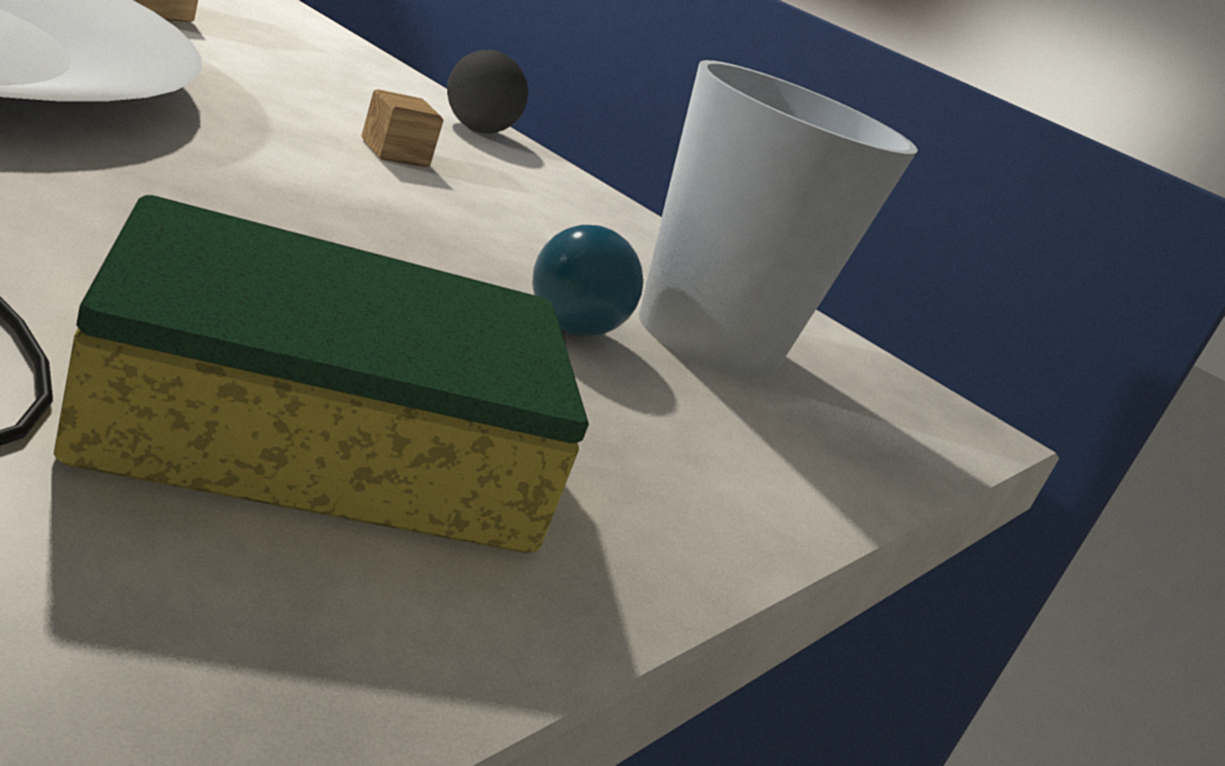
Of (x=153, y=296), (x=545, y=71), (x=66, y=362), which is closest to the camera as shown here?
(x=153, y=296)

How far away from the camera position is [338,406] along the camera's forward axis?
25.7cm

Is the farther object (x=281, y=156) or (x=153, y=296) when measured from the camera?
(x=281, y=156)

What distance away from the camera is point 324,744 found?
210mm

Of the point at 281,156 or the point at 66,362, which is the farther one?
the point at 281,156

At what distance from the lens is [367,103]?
0.594 metres

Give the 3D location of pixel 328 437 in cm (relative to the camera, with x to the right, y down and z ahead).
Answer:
(-6.3, 1.2, 26.0)

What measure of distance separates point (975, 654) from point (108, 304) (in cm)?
52.9

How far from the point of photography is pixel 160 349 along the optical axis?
0.798ft

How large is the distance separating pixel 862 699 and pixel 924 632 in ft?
0.203

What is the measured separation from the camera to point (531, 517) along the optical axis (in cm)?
27.9

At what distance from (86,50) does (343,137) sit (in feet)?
0.363

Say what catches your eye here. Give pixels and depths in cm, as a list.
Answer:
- ball [589,279]: 39.5 cm
- sponge [320,380]: 25.3 cm

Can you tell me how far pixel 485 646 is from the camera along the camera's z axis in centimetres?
25.0

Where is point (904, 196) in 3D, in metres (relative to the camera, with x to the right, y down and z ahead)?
(0.160, -0.102, 0.634)

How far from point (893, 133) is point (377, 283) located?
0.232m

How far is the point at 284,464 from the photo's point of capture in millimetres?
261

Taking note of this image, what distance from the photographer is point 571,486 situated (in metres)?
0.323
